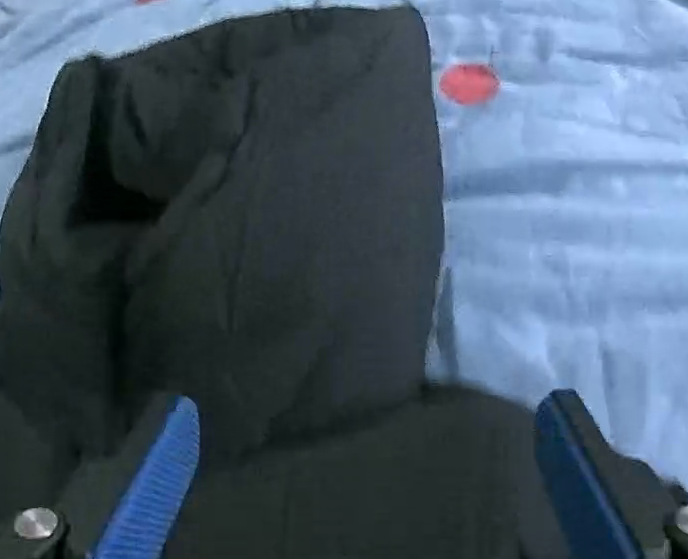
Prompt: camera to point [271, 166] distance pls
[centimeters] Number only.
Response: 24.9

Prompt: What is the distance between point [454, 174] and point [22, 390], measured point to point (centimeters)? Number only.
Response: 27.1

Prompt: How far off is point [233, 60] from whoever took this picture (centimeters)? Number only.
Response: 41.3

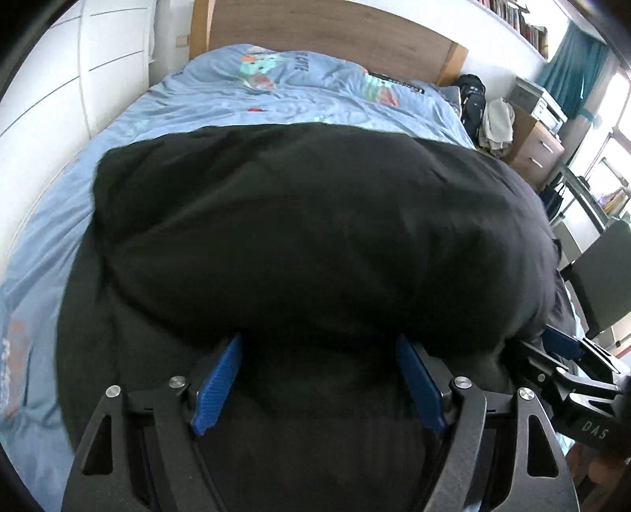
Prompt: camera to point [180, 193] distance pls
[centimeters] Number only.
Response: 10.5

Prompt: What is the distance between point [465, 370] and point [180, 193], measured point to point (centimeters)? Number only.
Response: 18.0

Prompt: How far off is point [224, 303] from whoever took this picture (centimeters)? Number only.
Response: 9.9

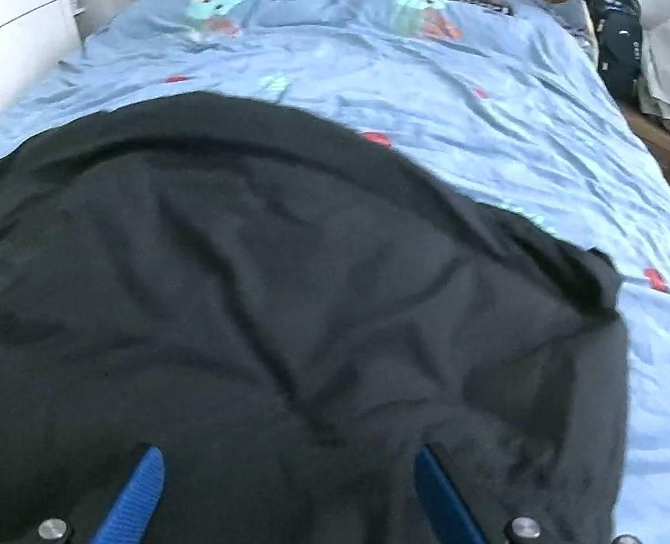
Prompt: camera to point [156, 172] distance pls
[centimeters] Number only.
Response: 18.2

Prompt: What is the distance between point [218, 506] and point [550, 107], measured point to point (centimeters)? Number only.
Response: 77.3

Prompt: How far off is point [171, 343] from whoever took this picture (centimeters)? Number only.
Response: 13.6

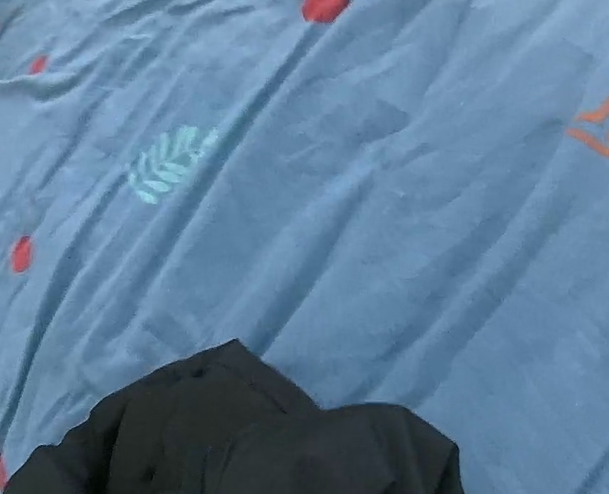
Prompt: camera to point [451, 291] distance pls
[centimeters] Number only.
Response: 20.4

Prompt: What is the distance between point [575, 205] and point [78, 331], measured point to point (centimeters)? Number only.
Response: 34.2

Prompt: How far off is point [202, 125] from whoever took this picture (centimeters)? Number only.
Response: 30.1

